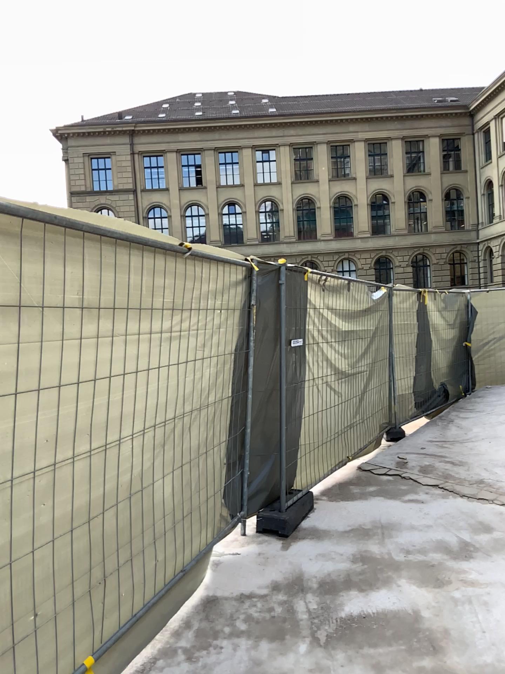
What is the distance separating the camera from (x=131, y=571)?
8.69 ft

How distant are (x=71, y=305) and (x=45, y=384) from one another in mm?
316

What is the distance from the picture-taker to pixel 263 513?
4.19 meters

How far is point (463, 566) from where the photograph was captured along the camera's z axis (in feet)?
11.3

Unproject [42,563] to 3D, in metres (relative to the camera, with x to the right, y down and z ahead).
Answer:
(-0.78, 0.84, 2.07)

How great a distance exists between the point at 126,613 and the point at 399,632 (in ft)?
4.35

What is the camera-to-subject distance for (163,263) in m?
2.78

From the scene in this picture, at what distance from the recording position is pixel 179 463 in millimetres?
3107

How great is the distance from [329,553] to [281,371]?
1.33 meters

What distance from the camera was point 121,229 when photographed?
2385 millimetres

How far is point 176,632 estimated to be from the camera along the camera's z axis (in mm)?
2791

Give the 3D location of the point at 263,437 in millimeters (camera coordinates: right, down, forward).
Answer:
(71, 764, 4195)

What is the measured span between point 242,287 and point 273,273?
36 centimetres

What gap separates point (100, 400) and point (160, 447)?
639mm

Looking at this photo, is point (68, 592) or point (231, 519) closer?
point (68, 592)

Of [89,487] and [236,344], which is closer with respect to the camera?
[89,487]

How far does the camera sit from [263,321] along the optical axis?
4.07 m

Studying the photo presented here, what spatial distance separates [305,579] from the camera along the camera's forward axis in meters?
3.33

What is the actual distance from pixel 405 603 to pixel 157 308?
205 cm

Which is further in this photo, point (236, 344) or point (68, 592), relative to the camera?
point (236, 344)

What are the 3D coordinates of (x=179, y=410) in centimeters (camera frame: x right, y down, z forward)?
(-41, 42, 308)
